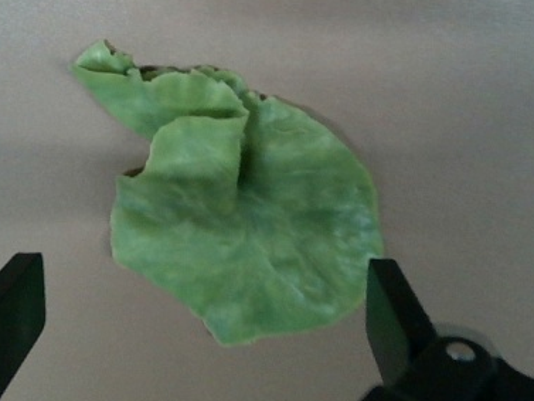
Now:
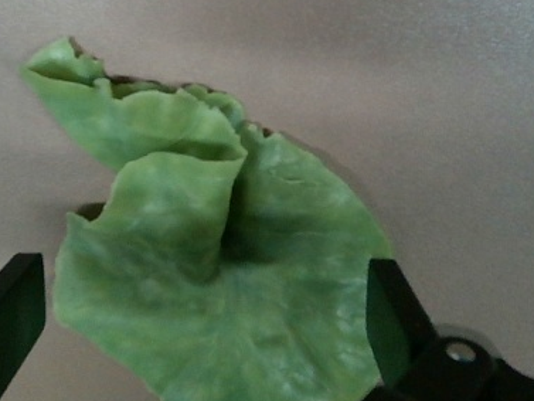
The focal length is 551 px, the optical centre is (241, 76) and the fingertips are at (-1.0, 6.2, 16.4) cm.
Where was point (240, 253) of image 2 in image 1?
[252, 192]
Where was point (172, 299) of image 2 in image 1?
[204, 235]
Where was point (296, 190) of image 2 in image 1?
[291, 138]
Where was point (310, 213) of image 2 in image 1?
[304, 154]
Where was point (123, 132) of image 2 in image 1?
[153, 108]
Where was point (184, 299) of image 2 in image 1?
[214, 234]
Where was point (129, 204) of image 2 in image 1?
[164, 160]
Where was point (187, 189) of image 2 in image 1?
[207, 143]
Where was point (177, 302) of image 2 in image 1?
[209, 237]
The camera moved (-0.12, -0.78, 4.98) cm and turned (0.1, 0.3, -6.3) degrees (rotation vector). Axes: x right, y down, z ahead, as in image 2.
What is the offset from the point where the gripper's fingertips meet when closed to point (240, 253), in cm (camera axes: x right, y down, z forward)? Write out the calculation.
Match in image 1: (252, 192)
Lens distortion: small
With the camera's turn undone = (252, 192) rotated by (-0.1, -0.3, 6.3) degrees = (236, 193)
Disparity in y = 193 − 253 = -60 px
Pixels from centre = 193 − 76 = 117 px
Depth = (focal length × move down − pixels from centre × move ahead) / disparity = (551 × (-0.78) − 117 × 4.98) / (-60) = (-429.78 − 582.66) / (-60) = -1012.44 / (-60) = 16.9 cm
Right of the camera = (x − centre x) × depth / focal length = (240 − 241) × 16.9 / 551 = 0.0 cm
Down from the camera = (y − centre y) × depth / focal length = (253 − 76) × 16.9 / 551 = 5.4 cm
Offset = (right, down, depth) − fingertips = (0.0, 5.4, 16.9) − (-1.0, 6.2, 16.4) = (1.0, -0.8, 0.5) cm
Between the fingers? yes
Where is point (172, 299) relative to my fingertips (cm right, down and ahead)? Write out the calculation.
Match in image 1: (204, 235)
Lens distortion: small
With the camera's turn undone = (204, 235) rotated by (-0.1, -0.3, 6.3) degrees = (184, 231)
Disparity in y = 231 − 299 = -68 px
Pixels from centre = 231 − 76 = 155 px
Depth = (focal length × move down − pixels from centre × move ahead) / disparity = (551 × (-0.78) − 155 × 4.98) / (-68) = (-429.78 − 771.9) / (-68) = -1201.68 / (-68) = 17.7 cm
Right of the camera = (x − centre x) × depth / focal length = (172 − 241) × 17.7 / 551 = -2.2 cm
Down from the camera = (y − centre y) × depth / focal length = (299 − 76) × 17.7 / 551 = 7.2 cm
Offset = (right, down, depth) − fingertips = (-2.2, 7.2, 17.7) − (-1.0, 6.2, 16.4) = (-1.2, 1.0, 1.3) cm
Between the fingers? maybe
